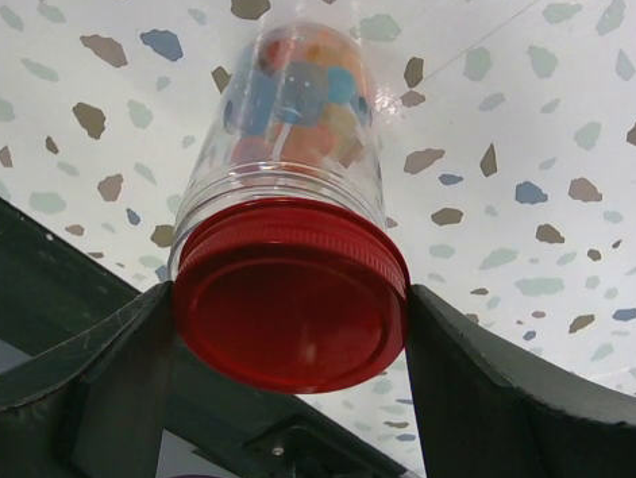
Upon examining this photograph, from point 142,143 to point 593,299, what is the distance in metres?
0.272

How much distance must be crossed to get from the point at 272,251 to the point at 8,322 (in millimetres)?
299

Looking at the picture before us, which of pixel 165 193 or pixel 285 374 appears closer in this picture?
pixel 285 374

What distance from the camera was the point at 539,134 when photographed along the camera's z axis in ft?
0.818

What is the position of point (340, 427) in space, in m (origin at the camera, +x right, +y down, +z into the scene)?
(0.018, 0.152, 0.431)

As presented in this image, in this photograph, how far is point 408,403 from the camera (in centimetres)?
40.4

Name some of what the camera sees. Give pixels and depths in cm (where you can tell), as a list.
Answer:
- round red screw lid [288,336]: 14.8 cm
- clear plastic jar [288,120]

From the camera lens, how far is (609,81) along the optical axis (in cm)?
23.1

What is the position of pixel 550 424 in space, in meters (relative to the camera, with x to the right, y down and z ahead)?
(0.028, 0.022, 0.064)

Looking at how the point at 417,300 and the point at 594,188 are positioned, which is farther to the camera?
the point at 594,188

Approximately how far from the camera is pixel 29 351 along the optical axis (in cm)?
36.5

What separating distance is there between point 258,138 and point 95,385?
92 mm

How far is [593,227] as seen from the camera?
285mm

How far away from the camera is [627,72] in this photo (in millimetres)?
228

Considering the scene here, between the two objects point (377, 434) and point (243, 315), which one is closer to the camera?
point (243, 315)

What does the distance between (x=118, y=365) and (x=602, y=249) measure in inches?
10.98

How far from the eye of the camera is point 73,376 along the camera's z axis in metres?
0.081

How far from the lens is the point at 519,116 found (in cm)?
24.3
